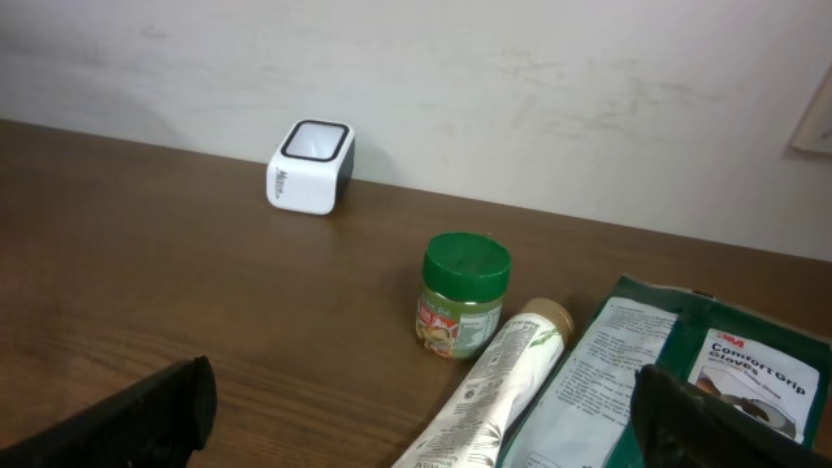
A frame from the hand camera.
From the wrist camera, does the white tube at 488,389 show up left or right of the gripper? I'd say right.
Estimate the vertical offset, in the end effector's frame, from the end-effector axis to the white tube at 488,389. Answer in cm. You'd move 13.3 centimetres down.
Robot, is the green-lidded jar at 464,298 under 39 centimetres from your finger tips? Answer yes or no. yes
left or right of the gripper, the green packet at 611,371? My answer: right.
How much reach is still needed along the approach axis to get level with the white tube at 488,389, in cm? The white tube at 488,389 is 13.3 centimetres ahead.
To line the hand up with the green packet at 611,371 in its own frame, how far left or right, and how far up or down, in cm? You'd move 13.4 centimetres right and 13.3 centimetres down.
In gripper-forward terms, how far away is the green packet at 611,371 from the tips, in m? About 0.149 metres along the axis.
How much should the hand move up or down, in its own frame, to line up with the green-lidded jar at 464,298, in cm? Go 10.0 centimetres down.
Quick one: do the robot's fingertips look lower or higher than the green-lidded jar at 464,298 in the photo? The robot's fingertips are lower in the photo.
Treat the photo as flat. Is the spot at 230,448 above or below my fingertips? In the photo, the spot at 230,448 is below the fingertips.
